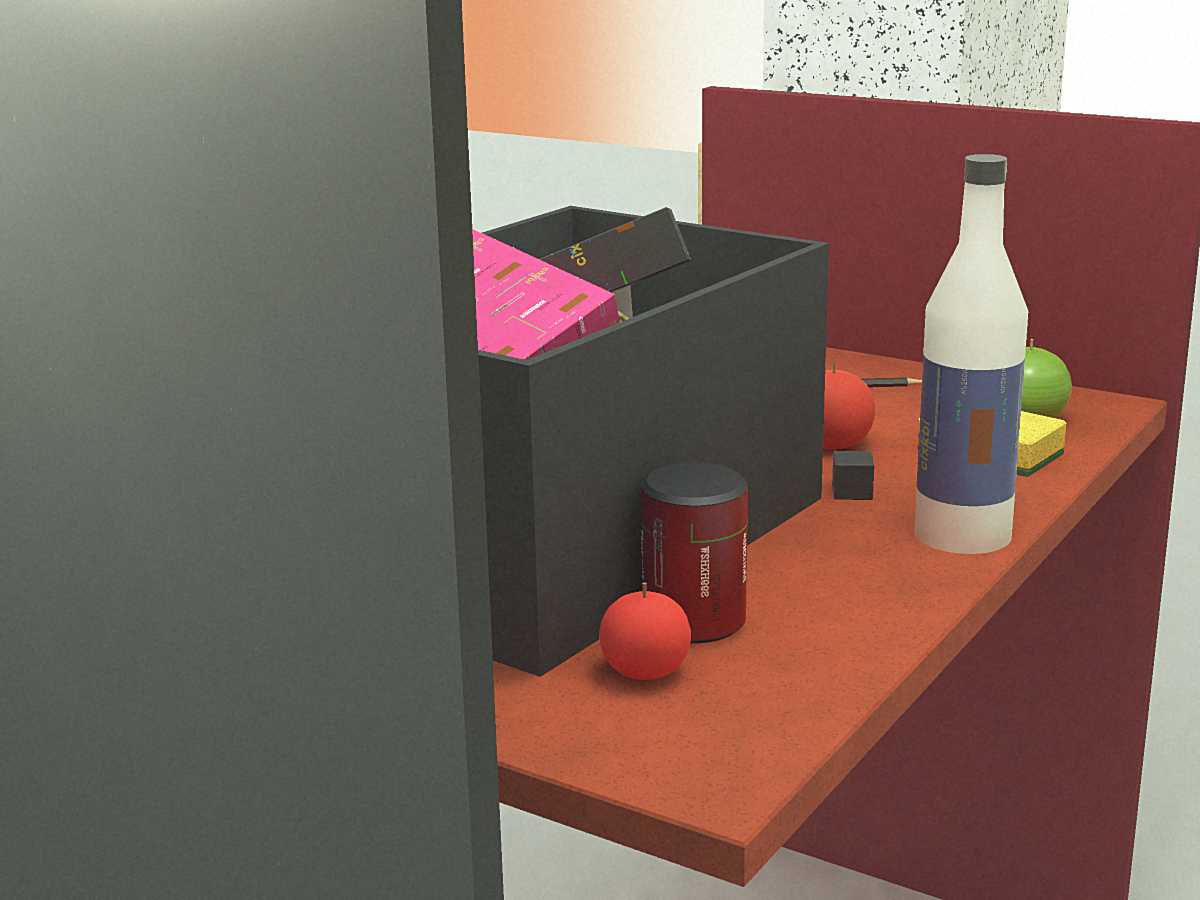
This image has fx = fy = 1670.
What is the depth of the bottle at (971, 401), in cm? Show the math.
True size ≈ 30.6 cm
Endpoints: (963, 553), (985, 154)
Apparent size = √((985 - 963)² + (553 - 154)²) = 400 px
Depth = focal length · true size / apparent size = 1670 · 30.6 / 400 = 127.8 cm
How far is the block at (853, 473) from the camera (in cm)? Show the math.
True size ≈ 4.0 cm
Endpoints: (853, 451), (853, 499)
Apparent size = 499 - 451 = 48 px
Depth = focal length · true size / apparent size = 1670 · 4.0 / 48 = 139.2 cm
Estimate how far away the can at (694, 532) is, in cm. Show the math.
True size ≈ 12.6 cm
Endpoints: (694, 462), (694, 642)
Apparent size = 642 - 462 = 180 px
Depth = focal length · true size / apparent size = 1670 · 12.6 / 180 = 116.9 cm
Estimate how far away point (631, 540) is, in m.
1.185
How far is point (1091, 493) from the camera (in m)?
1.444
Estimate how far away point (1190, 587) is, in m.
2.718
